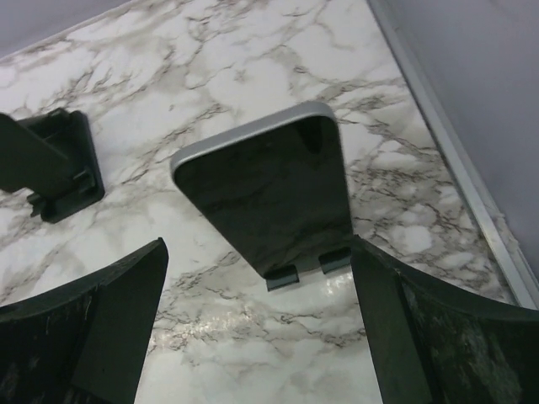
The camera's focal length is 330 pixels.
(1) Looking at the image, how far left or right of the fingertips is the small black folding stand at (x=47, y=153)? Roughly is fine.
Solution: Should be 19 centimetres left.
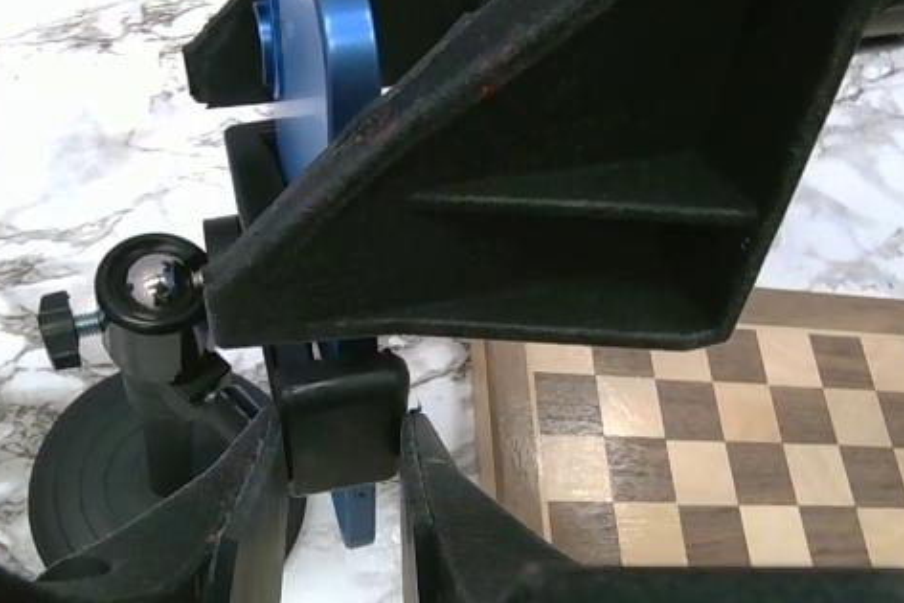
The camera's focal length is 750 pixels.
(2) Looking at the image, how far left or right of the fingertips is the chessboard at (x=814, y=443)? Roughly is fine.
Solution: Should be 22 centimetres right.
